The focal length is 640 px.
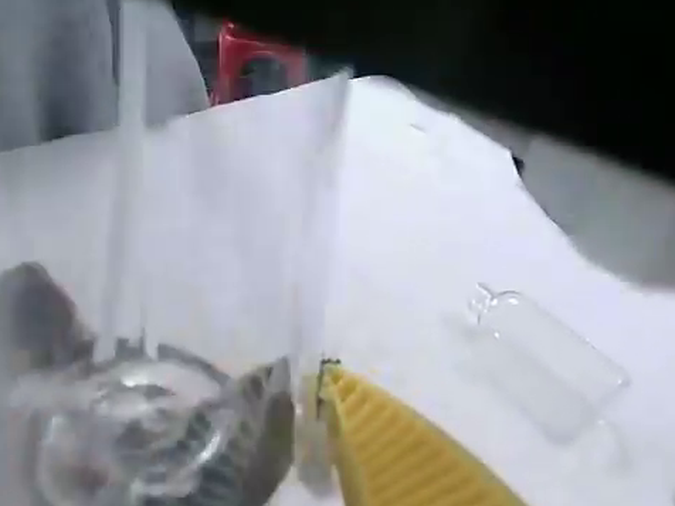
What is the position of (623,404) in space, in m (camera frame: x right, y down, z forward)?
(0.162, 0.086, 0.363)

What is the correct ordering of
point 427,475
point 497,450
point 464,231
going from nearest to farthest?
point 427,475
point 497,450
point 464,231

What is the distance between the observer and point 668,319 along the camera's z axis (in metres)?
0.422

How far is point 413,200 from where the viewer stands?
51.2 centimetres

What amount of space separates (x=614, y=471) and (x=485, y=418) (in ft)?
0.223

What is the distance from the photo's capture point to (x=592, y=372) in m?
0.381

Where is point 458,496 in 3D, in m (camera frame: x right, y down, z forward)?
(0.017, 0.033, 0.088)

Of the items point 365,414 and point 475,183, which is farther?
point 475,183

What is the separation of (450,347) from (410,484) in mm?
303

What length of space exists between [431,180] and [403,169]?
28 mm

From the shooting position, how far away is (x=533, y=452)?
335mm

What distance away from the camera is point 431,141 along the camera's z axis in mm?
595

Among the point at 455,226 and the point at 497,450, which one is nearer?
the point at 497,450

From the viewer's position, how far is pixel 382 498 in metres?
0.092

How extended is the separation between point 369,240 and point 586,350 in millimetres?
165

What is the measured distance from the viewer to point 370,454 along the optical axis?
0.331ft

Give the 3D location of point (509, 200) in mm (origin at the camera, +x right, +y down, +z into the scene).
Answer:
(142, -43, 523)

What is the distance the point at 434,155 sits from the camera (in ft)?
1.880

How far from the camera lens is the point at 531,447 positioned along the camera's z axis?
1.107 ft

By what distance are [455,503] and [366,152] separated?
497mm

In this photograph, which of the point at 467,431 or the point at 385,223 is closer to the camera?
the point at 467,431

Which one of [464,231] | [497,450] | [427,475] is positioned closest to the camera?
[427,475]

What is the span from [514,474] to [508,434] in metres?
0.024
